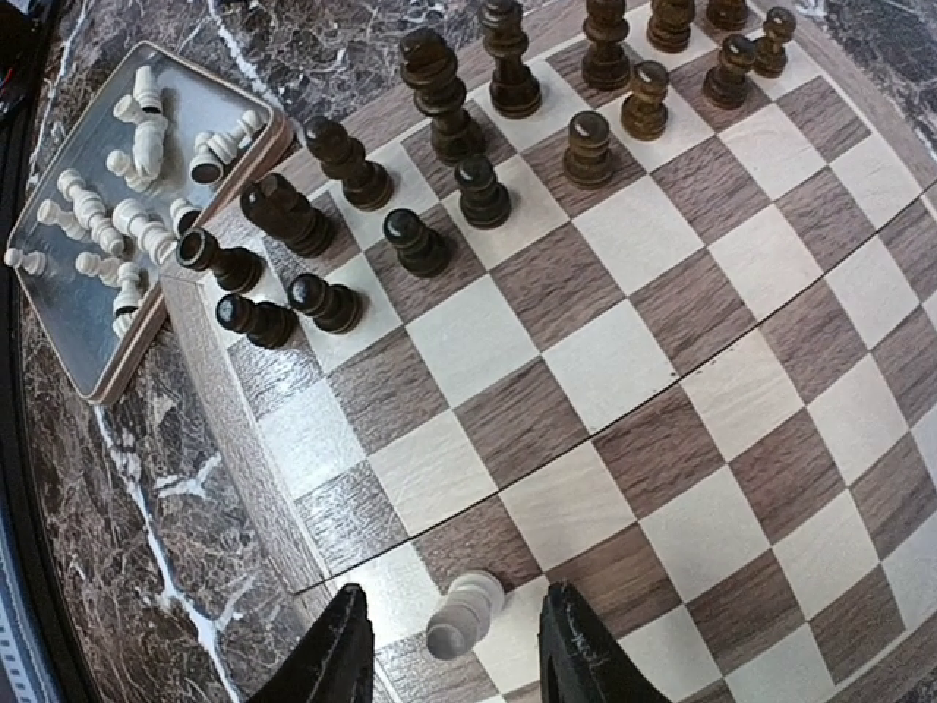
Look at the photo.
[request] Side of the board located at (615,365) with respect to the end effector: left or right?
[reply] Right.
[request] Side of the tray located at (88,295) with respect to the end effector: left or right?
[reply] Left.
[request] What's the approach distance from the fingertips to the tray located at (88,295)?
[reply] 0.152 meters.
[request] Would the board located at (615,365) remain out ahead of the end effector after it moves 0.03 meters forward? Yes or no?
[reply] Yes.
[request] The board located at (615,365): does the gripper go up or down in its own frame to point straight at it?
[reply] Up.
